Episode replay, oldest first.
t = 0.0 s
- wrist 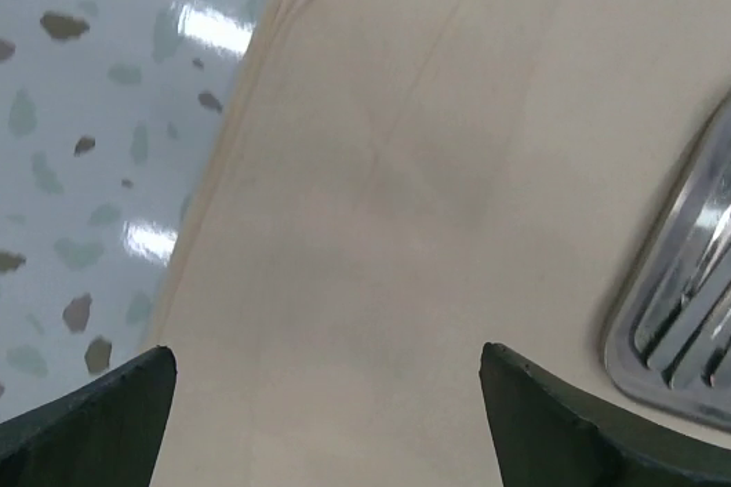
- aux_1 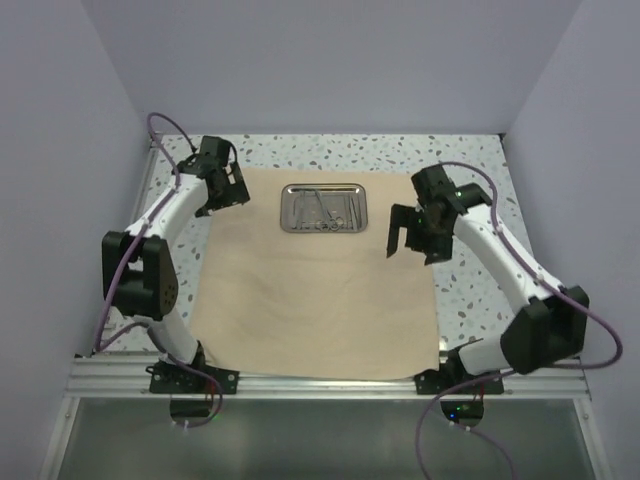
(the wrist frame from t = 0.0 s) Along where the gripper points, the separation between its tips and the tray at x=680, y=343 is 64 mm.
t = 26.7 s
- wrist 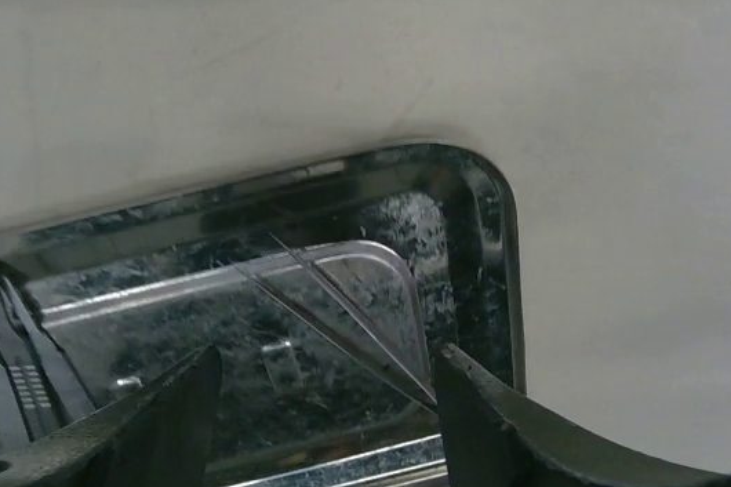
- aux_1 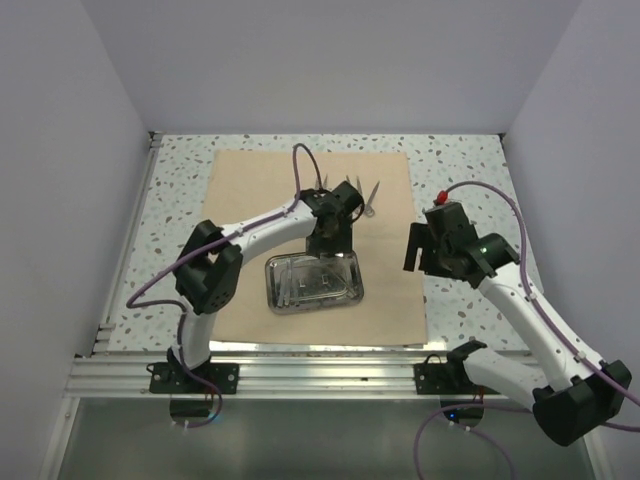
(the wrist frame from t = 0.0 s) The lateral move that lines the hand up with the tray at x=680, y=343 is 168 mm right.
